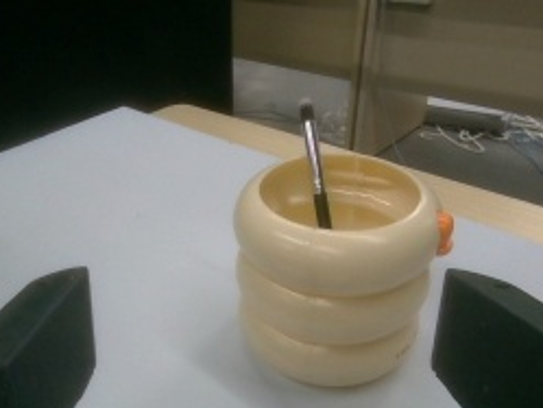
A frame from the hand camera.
Looking at the holder, how wide is it?
(A) 44 mm
(B) 21 mm
(C) 95 mm
(C) 95 mm
